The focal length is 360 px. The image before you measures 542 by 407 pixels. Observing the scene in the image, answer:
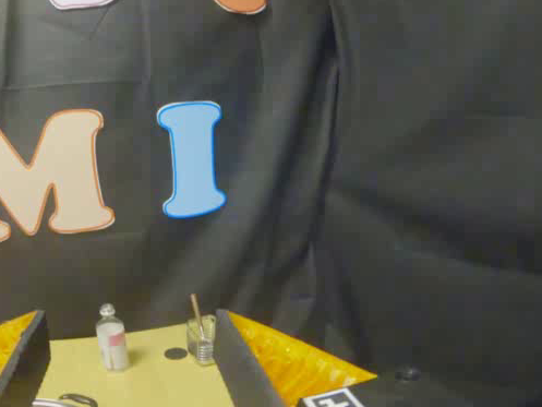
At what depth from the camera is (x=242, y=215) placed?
0.956m

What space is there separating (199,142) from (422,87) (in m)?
0.602

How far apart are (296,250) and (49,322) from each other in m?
0.749

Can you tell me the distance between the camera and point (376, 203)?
0.937m

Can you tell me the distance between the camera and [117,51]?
707 mm

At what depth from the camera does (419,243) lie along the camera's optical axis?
0.824 metres

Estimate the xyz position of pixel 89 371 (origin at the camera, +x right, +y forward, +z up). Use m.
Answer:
(-0.365, 0.641, -0.455)

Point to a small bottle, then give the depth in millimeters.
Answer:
(112, 338), 634 millimeters

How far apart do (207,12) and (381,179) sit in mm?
691

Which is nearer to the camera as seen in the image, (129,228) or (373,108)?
(129,228)

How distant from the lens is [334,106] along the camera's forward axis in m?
1.045

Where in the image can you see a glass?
(201, 338)

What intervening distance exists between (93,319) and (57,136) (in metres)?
0.546

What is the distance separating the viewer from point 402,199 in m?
0.864

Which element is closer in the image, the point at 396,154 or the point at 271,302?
the point at 396,154

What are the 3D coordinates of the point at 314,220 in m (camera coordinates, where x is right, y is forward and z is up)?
(0.141, 1.106, -0.063)

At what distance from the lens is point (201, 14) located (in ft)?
2.671

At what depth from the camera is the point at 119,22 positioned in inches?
27.46

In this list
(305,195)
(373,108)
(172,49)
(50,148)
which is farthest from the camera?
(305,195)
